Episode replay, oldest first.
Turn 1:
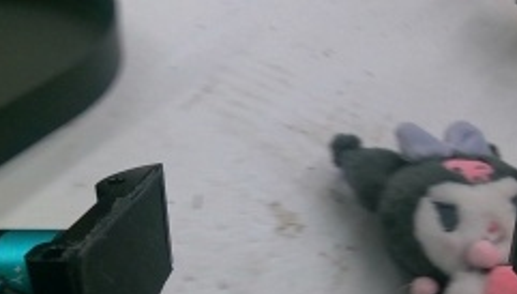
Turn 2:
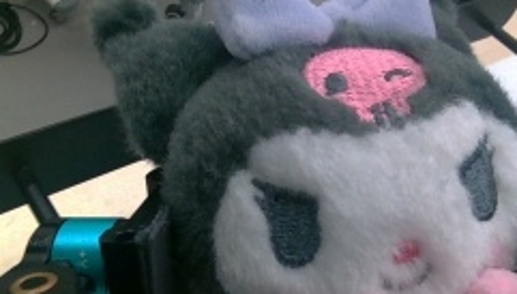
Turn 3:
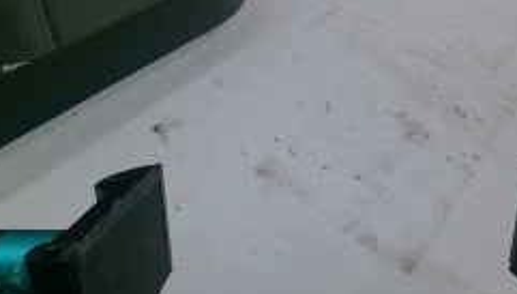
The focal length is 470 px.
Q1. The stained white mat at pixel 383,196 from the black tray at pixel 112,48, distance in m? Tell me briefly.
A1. About 0.135 m.

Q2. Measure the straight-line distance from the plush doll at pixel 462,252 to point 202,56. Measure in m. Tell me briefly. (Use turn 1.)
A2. I'd say 0.201 m.

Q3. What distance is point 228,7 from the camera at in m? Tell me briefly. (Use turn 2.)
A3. About 0.086 m from the camera.

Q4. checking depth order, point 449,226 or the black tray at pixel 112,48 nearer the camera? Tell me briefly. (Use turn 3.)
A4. Pretty sure it's point 449,226.

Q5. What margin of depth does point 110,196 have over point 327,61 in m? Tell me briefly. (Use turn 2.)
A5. 0.272 m behind.

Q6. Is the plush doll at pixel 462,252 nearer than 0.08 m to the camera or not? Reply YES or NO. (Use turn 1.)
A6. NO.

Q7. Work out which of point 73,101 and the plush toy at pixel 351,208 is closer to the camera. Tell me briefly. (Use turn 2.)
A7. the plush toy at pixel 351,208

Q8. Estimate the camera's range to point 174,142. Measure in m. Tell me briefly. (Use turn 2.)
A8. 0.084 m from the camera.

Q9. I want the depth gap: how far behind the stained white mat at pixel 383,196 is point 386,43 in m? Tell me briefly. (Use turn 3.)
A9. Approximately 0.077 m.

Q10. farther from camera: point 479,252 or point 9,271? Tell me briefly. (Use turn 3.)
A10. The more distant is point 479,252.

